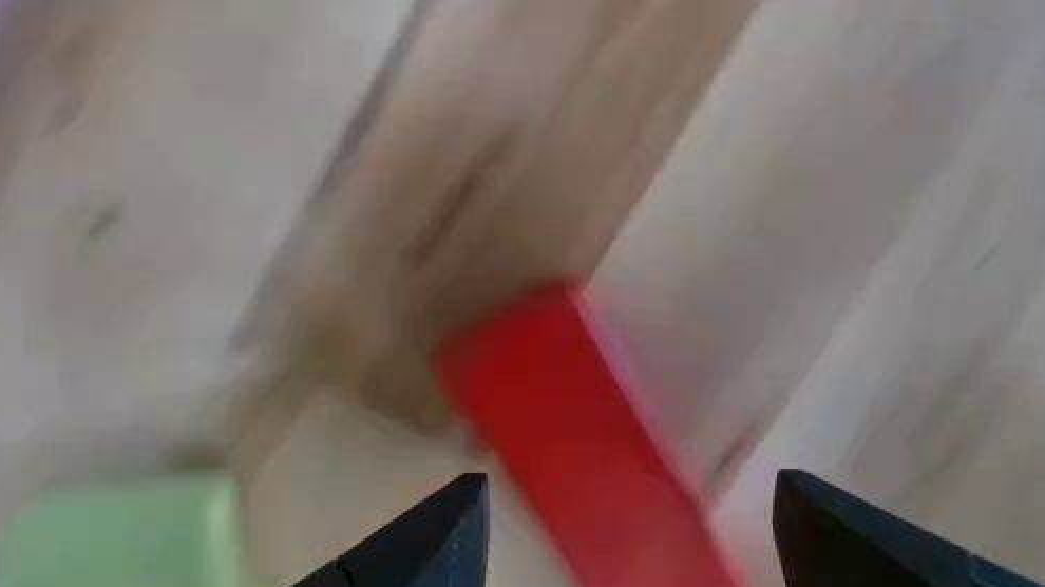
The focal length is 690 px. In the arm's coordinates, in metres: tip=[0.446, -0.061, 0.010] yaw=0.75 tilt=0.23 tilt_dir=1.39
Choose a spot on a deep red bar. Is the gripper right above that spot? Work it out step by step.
Deep red bar: at (526, 368)
Spot straight below the gripper: (632, 487)
Error right in the image ~ -0.017 m
Error up in the image ~ 0.020 m
Image right, in the arm's axes = (cos(yaw), sin(yaw)) = (cos(0.75), sin(0.75)) = (0.732, 0.682)
Image up, in the arm's axes = (-sin(yaw), cos(yaw)) = (-0.682, 0.732)
Move = error right * image right + error up * image up = -0.017 * (0.732, 0.682) + 0.020 * (-0.682, 0.732) = (-0.026, 0.003) m
Target = tip + move = (0.446, -0.061) + (-0.026, 0.003) = (0.420, -0.058) m
Distance to move = sqrt((-0.026)**2 + 0.003**2) = 0.026 m
Lined up (within 0.02 m)? 0.026 >= 0.02, so no
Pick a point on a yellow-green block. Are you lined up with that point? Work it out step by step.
Yellow-green block: at (123, 556)
Spot straight below the gripper: (632, 487)
Error right in the image ~ -0.084 m
Error up in the image ~ -0.011 m
Image right, in the arm's axes = (cos(yaw), sin(yaw)) = (cos(0.75), sin(0.75)) = (0.732, 0.682)
Image up, in the arm's axes = (-sin(yaw), cos(yaw)) = (-0.682, 0.732)
Move = error right * image right + error up * image up = -0.084 * (0.732, 0.682) + (-0.011) * (-0.682, 0.732) = (-0.054, -0.065) m
Target = tip + move = (0.446, -0.061) + (-0.054, -0.065) = (0.392, -0.126) m
Distance to move = sqrt((-0.054)**2 + (-0.065)**2) = 0.085 m
Lined up (within 0.02 m)? 0.085 >= 0.02, so no
